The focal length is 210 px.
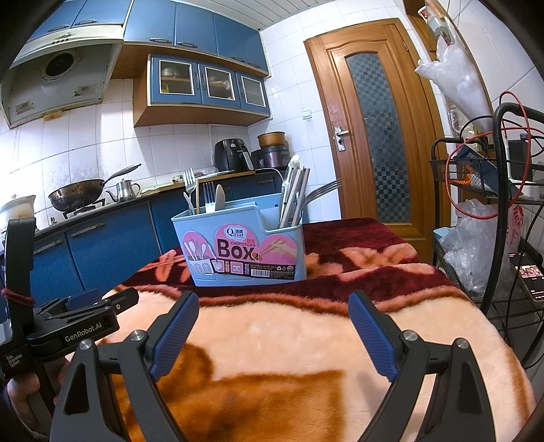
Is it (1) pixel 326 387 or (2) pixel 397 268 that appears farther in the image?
(2) pixel 397 268

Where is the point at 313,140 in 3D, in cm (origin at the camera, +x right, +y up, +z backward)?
(32.0, 75.1, -150.1)

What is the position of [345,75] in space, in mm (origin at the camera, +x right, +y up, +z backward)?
(518, 1135, -1089)

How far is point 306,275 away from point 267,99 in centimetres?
181.6

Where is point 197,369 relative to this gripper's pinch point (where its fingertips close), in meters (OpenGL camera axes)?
(-0.067, -0.081, -0.019)

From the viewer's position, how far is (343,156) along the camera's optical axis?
132.3 centimetres

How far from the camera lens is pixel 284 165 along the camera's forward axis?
153.7cm

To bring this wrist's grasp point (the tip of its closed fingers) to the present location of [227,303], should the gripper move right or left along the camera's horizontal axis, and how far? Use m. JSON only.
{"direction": "left", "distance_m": 0.058}

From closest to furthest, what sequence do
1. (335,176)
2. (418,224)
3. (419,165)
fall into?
(419,165), (418,224), (335,176)

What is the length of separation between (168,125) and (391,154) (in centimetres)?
156.7

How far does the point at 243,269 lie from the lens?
29.0 centimetres

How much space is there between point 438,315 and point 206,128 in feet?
5.810

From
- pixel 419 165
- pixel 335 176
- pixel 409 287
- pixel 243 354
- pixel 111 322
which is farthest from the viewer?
pixel 335 176

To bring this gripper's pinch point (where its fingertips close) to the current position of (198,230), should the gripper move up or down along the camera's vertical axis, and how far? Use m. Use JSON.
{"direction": "up", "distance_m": 0.044}

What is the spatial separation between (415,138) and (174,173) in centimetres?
166.0

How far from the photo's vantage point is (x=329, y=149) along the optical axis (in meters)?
1.455

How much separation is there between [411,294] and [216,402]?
0.216 metres

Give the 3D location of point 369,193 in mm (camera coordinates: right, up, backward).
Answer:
(671, 293, -1316)

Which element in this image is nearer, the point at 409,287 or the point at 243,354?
the point at 243,354

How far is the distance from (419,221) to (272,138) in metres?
1.244

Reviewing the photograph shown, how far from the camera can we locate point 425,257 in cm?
119.7

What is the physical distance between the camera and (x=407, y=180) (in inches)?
45.15

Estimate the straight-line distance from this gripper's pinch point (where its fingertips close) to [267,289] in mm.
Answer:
149

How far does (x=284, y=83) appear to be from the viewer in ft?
4.729

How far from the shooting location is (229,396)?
0.118 metres

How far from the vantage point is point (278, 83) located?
1.471 m

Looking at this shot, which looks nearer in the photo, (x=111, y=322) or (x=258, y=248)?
(x=111, y=322)
